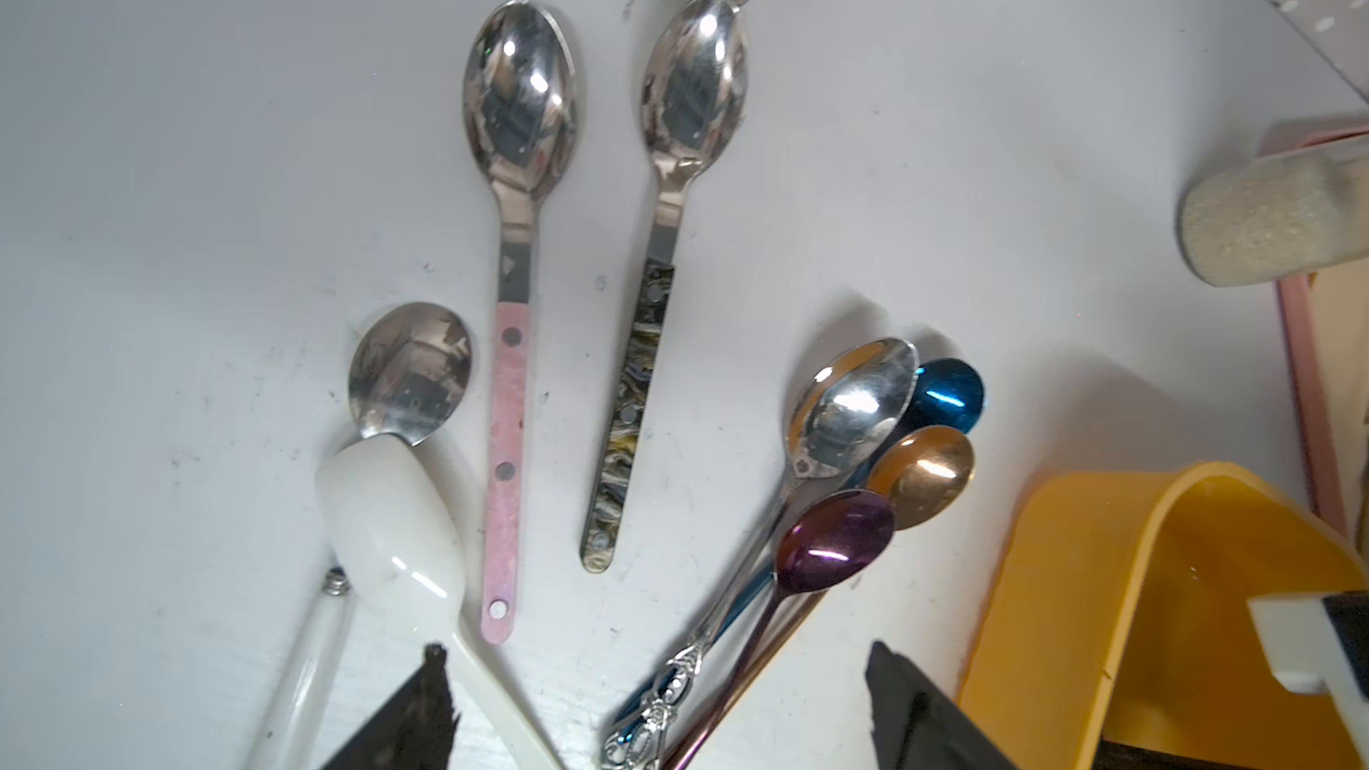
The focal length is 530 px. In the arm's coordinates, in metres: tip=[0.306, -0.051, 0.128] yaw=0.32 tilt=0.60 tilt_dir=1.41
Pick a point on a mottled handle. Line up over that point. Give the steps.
Mottled handle: pixel (598, 541)
Where the gripper would land: (569, 534)
Offset right in the picture ≈ 0.009 m
Offset up in the picture ≈ -0.001 m
Picture right, in the arm's axes = (cos(yaw), sin(yaw)) = (cos(0.32), sin(0.32)) = (0.949, 0.315)
Picture up, in the arm's axes = (-sin(yaw), cos(yaw)) = (-0.315, 0.949)
Move = offset right × picture right + offset up × picture up = 0.009 × (0.949, 0.315) + (-0.001) × (-0.315, 0.949) = (0.009, 0.002) m
Goal = tip + move = (0.306, -0.051) + (0.009, 0.002) = (0.315, -0.049) m
Length of the move = √(0.009² + 0.002²) = 0.009 m
Lined up before moving (within 0.02 m)? 0.009 < 0.02, so yes
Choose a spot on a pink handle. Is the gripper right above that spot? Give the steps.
Pink handle: pixel (509, 374)
Where the gripper would land: (569, 534)
Offset right in the picture ≈ -0.024 m
Offset up in the picture ≈ 0.058 m
Picture right, in the arm's axes = (cos(yaw), sin(yaw)) = (cos(0.32), sin(0.32)) = (0.949, 0.315)
Picture up, in the arm's axes = (-sin(yaw), cos(yaw)) = (-0.315, 0.949)
Move = offset right × picture right + offset up × picture up = -0.024 × (0.949, 0.315) + 0.058 × (-0.315, 0.949) = (-0.041, 0.047) m
Goal = tip + move = (0.306, -0.051) + (-0.041, 0.047) = (0.265, -0.004) m
Length of the move = √((-0.041)² + 0.047²) = 0.062 m
Lined up (within 0.02 m)? 0.062 ≥ 0.02, so no
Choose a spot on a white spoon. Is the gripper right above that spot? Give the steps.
White spoon: pixel (393, 535)
Where the gripper would land: (569, 534)
Offset right in the picture ≈ -0.060 m
Offset up in the picture ≈ 0.007 m
Picture right, in the arm's axes = (cos(yaw), sin(yaw)) = (cos(0.32), sin(0.32)) = (0.949, 0.315)
Picture up, in the arm's axes = (-sin(yaw), cos(yaw)) = (-0.315, 0.949)
Move = offset right × picture right + offset up × picture up = -0.060 × (0.949, 0.315) + 0.007 × (-0.315, 0.949) = (-0.059, -0.012) m
Goal = tip + move = (0.306, -0.051) + (-0.059, -0.012) = (0.247, -0.063) m
Length of the move = √((-0.059)² + (-0.012)²) = 0.060 m
Lined up (within 0.02 m)? 0.060 ≥ 0.02, so no
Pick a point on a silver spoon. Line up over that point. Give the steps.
Silver spoon: pixel (698, 65)
Where the gripper would land: (569, 534)
Offset right in the picture ≈ 0.043 m
Offset up in the picture ≈ 0.168 m
Picture right, in the arm's axes = (cos(yaw), sin(yaw)) = (cos(0.32), sin(0.32)) = (0.949, 0.315)
Picture up, in the arm's axes = (-sin(yaw), cos(yaw)) = (-0.315, 0.949)
Move = offset right × picture right + offset up × picture up = 0.043 × (0.949, 0.315) + 0.168 × (-0.315, 0.949) = (-0.012, 0.173) m
Goal = tip + move = (0.306, -0.051) + (-0.012, 0.173) = (0.294, 0.122) m
Length of the move = √((-0.012)² + 0.173²) = 0.173 m
Lined up before moving (within 0.02 m)? 0.173 ≥ 0.02, so no
